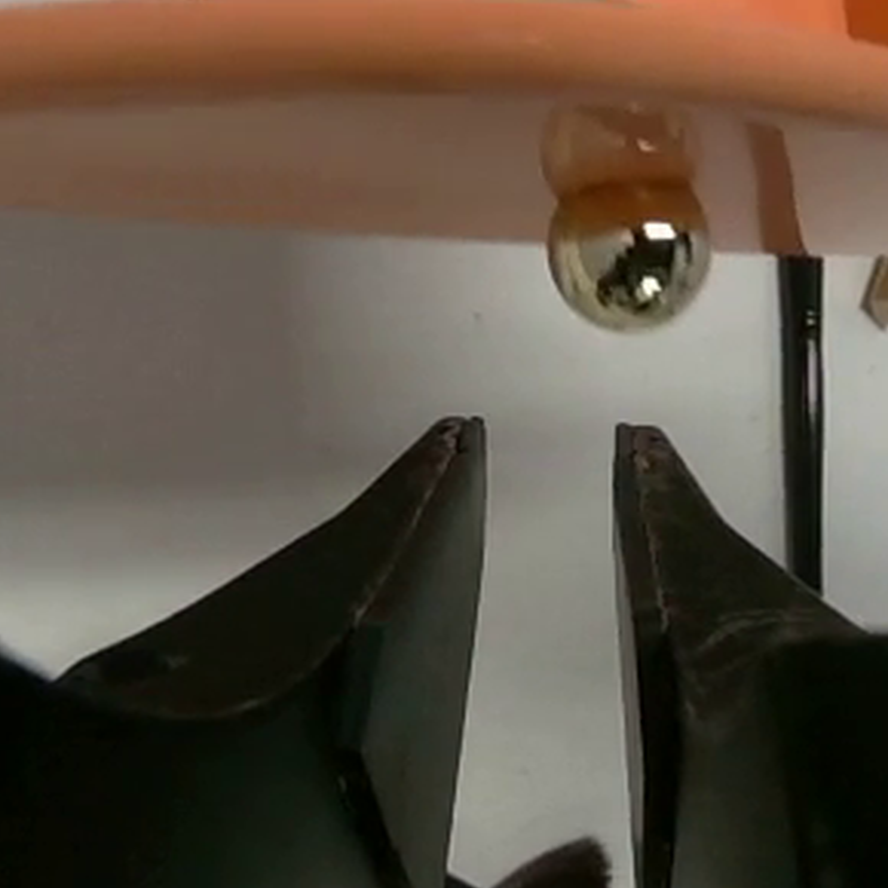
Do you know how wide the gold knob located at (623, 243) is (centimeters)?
To grasp the gold knob located at (623, 243), the gripper must open about 2.1 centimeters.
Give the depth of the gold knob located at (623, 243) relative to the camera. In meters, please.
In camera coordinates, the gold knob located at (623, 243) has a depth of 0.156 meters.
